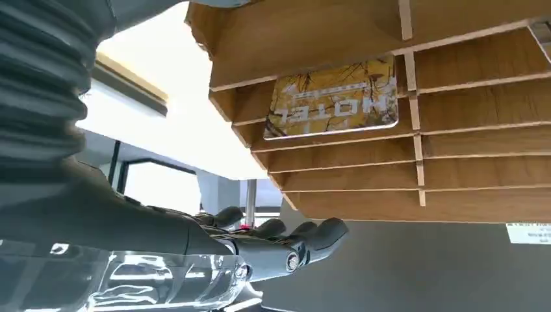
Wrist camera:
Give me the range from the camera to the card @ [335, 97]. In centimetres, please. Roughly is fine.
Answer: About 11cm
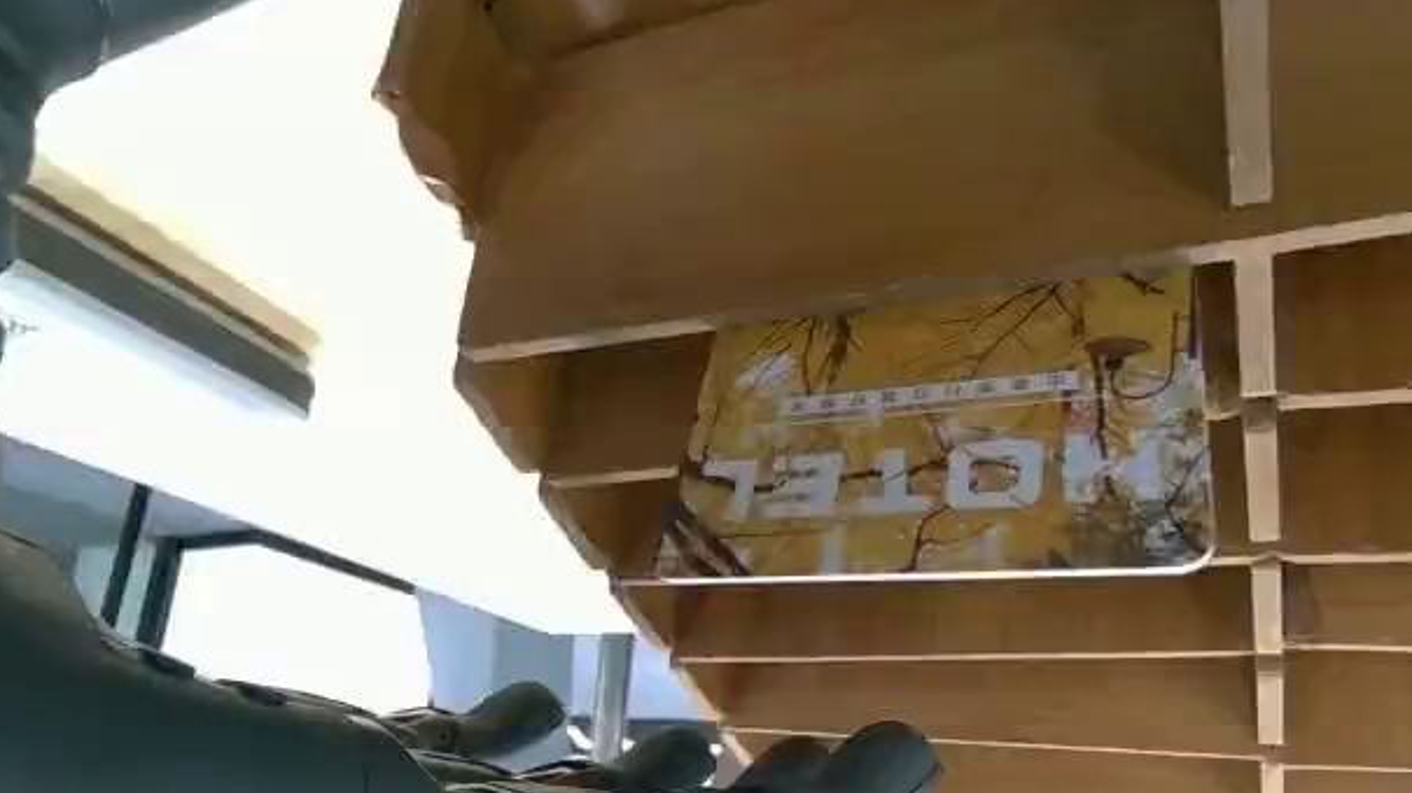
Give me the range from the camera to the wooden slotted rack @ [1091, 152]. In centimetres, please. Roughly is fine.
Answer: About 10cm
